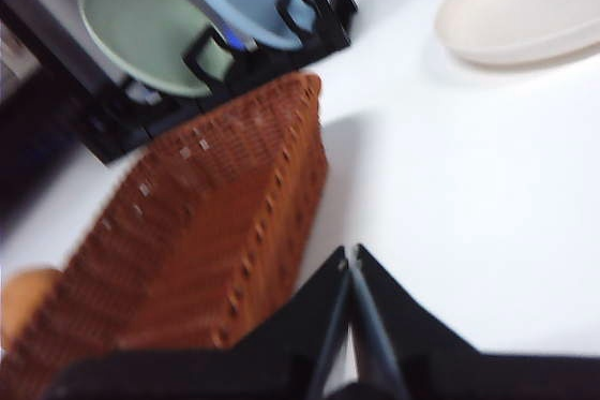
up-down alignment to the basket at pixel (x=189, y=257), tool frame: down by 13 centimeters
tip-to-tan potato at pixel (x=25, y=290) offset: left by 23 centimeters, then down by 13 centimeters, then forward by 18 centimeters
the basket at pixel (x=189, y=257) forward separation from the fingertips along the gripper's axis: 22 centimeters
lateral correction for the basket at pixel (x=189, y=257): left
